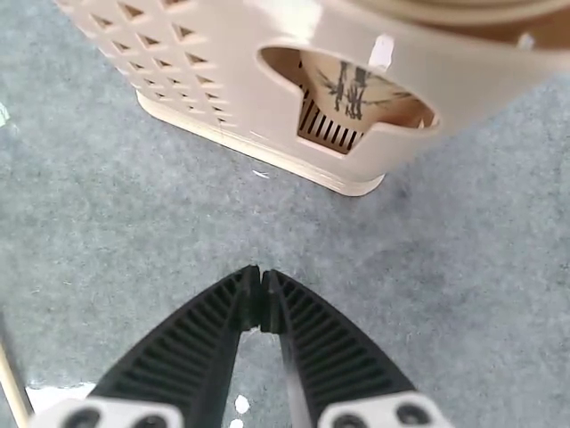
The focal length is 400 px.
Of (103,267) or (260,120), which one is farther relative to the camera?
(103,267)

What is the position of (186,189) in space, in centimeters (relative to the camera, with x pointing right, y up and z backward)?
(-5.8, 1.4, -21.8)

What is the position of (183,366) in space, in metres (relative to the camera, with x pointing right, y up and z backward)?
(-0.024, -0.033, -0.087)

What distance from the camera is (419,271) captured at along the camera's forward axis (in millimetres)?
219

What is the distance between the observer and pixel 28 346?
20.7cm

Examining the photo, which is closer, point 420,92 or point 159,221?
point 420,92

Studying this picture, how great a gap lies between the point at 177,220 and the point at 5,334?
0.105 metres

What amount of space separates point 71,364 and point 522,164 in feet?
0.871

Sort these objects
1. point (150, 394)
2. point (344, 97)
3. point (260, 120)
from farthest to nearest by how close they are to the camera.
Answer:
point (260, 120) > point (344, 97) > point (150, 394)

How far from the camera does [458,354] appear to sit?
21.6 centimetres

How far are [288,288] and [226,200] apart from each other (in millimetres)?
107

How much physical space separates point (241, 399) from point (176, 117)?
0.499 ft

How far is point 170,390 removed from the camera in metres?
0.080

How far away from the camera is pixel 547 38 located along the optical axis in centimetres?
6.9

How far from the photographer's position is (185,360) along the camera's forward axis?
0.089 metres

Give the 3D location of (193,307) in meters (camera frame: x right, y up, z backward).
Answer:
(-0.027, -0.025, -0.109)

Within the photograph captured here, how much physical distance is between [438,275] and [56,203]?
0.209 m

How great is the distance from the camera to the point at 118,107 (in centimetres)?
22.1

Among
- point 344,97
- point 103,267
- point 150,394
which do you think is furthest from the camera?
point 103,267

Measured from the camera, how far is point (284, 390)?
21.0 centimetres

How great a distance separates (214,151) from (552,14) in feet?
0.578

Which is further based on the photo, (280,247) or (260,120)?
(280,247)

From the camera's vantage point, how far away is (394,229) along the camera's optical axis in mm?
221
